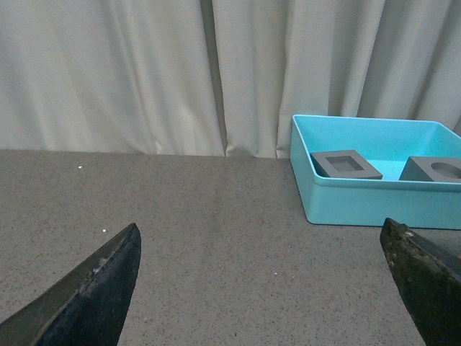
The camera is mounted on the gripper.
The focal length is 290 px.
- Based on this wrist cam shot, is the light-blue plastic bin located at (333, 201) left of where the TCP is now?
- nope
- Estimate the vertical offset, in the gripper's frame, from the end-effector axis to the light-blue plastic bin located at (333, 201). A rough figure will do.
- 8 in down
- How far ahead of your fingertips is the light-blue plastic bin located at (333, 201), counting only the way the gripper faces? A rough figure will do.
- roughly 12 in
